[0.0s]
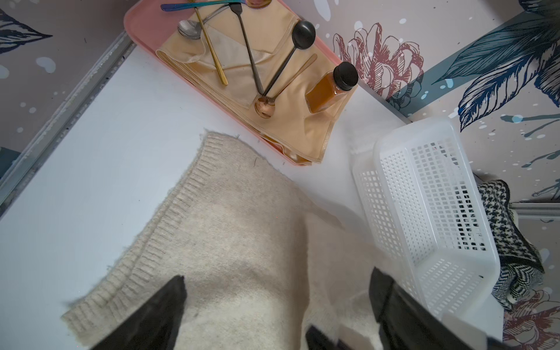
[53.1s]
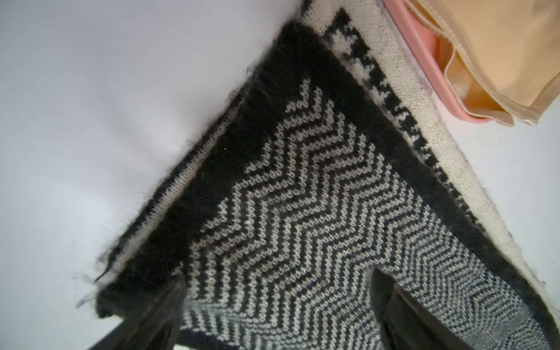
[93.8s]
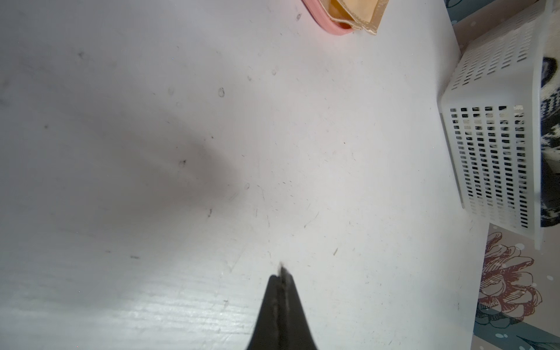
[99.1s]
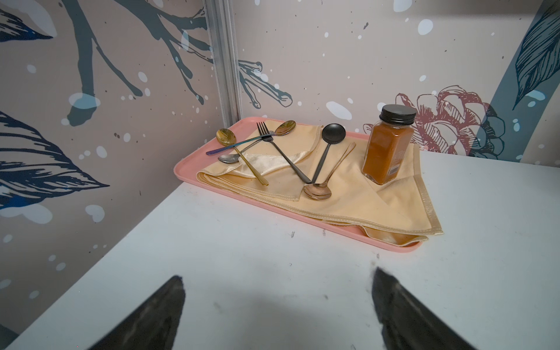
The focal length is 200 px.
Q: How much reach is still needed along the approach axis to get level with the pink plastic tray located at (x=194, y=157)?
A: Roughly 0.285 m ahead of the tips.
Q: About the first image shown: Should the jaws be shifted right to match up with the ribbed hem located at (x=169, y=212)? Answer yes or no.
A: No
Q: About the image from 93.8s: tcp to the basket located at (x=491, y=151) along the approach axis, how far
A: 0.223 m from the fingertips.
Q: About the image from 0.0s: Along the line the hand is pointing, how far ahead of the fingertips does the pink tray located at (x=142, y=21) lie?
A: Close to 0.322 m.
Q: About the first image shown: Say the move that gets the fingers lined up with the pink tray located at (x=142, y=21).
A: 0.220 m to the left and 0.148 m up should do it.
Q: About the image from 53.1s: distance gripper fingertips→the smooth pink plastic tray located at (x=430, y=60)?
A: Approximately 0.151 m.
